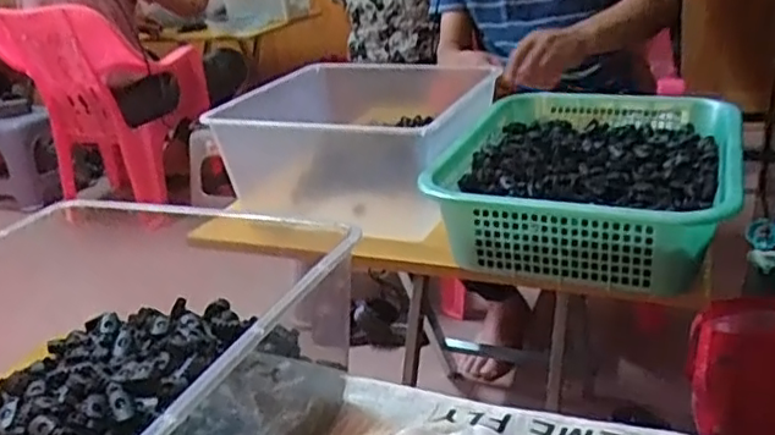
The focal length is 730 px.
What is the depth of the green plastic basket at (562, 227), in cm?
83.9
